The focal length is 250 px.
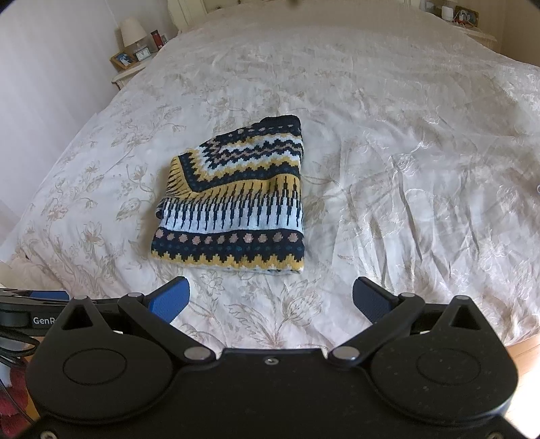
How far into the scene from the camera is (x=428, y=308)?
0.081 meters

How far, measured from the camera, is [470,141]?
320mm

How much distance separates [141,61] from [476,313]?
2061 mm

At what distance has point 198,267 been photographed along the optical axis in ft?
0.973

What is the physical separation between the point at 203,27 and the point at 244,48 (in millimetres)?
733

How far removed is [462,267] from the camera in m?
0.229

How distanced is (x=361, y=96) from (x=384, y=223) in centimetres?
31.9

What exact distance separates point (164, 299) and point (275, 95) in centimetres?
51.7

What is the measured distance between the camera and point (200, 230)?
0.308 m

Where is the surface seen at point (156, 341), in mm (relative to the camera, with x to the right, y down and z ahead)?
(-34, 33, 61)

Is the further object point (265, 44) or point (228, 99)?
point (265, 44)

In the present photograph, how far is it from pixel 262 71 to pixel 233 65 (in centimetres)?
13.4

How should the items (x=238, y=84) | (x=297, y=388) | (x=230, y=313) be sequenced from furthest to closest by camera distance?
1. (x=238, y=84)
2. (x=230, y=313)
3. (x=297, y=388)

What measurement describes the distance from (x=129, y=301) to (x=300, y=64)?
2.309 feet

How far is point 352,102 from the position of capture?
447mm

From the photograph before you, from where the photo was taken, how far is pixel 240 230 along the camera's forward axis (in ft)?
0.960

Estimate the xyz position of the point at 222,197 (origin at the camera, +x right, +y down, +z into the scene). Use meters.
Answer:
(-0.069, -0.037, 0.323)

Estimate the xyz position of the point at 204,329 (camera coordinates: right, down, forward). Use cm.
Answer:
(-8.3, 12.1, 26.6)

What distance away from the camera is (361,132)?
1.281 ft

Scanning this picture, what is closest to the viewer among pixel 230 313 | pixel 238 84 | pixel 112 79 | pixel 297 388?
pixel 297 388

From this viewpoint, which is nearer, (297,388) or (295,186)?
(297,388)

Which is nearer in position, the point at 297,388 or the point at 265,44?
the point at 297,388

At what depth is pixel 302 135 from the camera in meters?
0.401
